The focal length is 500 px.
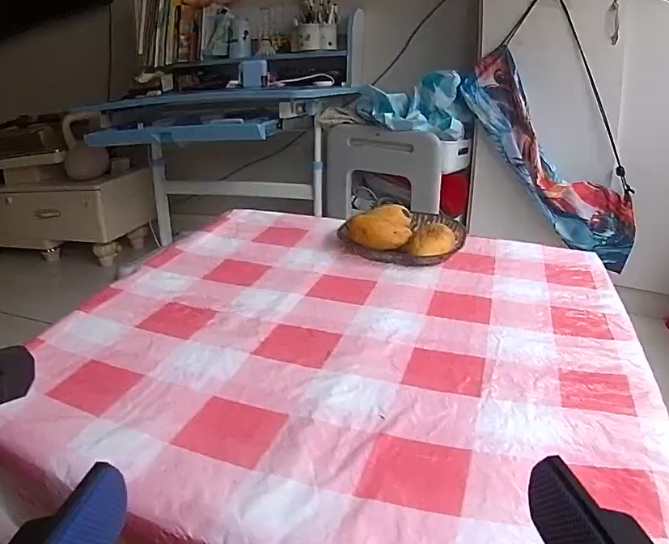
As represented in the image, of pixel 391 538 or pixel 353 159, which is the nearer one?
pixel 391 538

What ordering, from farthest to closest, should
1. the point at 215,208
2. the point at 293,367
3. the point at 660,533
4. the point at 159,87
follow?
the point at 215,208
the point at 159,87
the point at 293,367
the point at 660,533

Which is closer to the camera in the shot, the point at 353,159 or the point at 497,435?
the point at 497,435

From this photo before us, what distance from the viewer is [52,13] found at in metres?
1.612

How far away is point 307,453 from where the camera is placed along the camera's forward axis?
0.263 meters

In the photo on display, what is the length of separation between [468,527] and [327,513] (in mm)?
70

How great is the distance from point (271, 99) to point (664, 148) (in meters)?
1.059

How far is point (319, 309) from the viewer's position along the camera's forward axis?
0.429 meters

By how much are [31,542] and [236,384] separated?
0.848 feet

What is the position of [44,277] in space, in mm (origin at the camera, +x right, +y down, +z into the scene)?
(-1033, -4, 1564)

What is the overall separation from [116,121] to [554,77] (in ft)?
4.012

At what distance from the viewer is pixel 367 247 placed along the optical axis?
54.6cm

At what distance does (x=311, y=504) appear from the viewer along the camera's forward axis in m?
0.227

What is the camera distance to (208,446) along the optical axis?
265 millimetres

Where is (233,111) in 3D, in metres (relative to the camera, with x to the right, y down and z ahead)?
(-0.256, -0.417, 1.220)

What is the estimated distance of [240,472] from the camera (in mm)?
247

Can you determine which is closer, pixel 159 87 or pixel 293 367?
pixel 293 367

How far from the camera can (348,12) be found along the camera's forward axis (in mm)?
1443

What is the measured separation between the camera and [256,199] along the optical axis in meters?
1.718

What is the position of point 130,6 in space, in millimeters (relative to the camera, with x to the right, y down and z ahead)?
(-767, -1041, 1605)

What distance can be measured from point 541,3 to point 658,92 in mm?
392

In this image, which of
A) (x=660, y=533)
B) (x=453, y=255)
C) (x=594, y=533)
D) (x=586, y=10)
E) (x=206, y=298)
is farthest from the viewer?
(x=586, y=10)

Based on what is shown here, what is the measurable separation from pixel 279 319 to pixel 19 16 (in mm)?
2169
